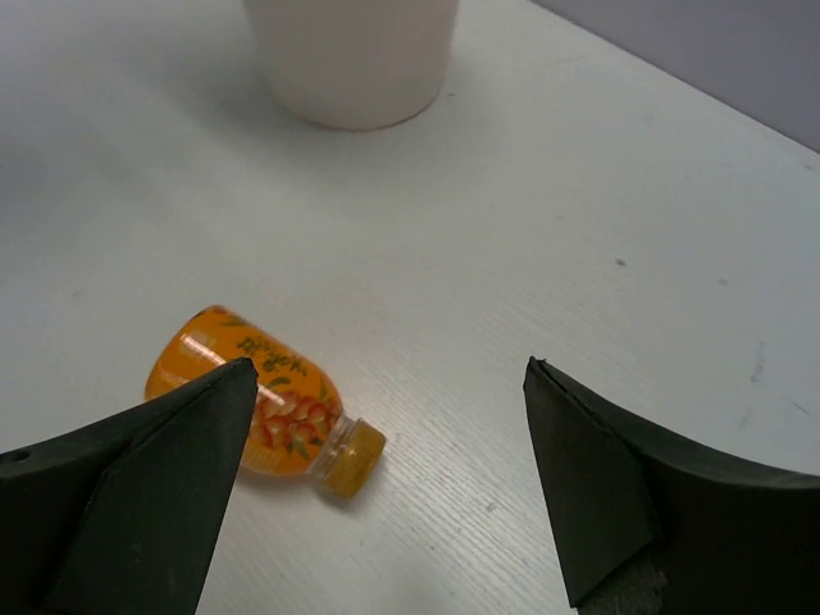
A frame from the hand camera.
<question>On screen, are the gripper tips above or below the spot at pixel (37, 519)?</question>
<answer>Above</answer>
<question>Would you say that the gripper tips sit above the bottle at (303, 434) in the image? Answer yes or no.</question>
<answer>Yes</answer>
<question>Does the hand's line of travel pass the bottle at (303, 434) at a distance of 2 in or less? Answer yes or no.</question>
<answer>No</answer>
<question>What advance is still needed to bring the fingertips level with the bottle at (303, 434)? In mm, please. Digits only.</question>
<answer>26</answer>
